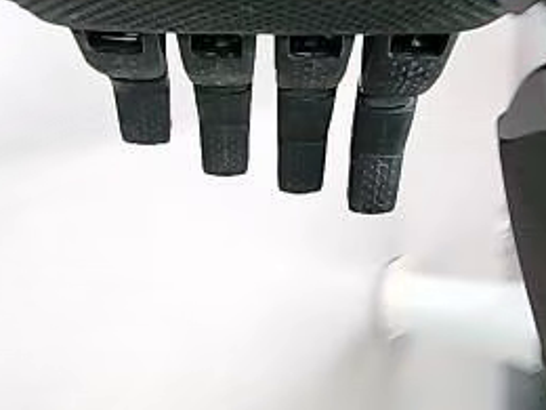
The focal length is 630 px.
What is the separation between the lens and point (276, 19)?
88mm

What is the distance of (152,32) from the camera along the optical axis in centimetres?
10.8

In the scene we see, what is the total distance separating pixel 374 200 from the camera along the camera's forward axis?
0.584 feet

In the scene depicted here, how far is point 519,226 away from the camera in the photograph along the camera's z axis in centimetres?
7.7
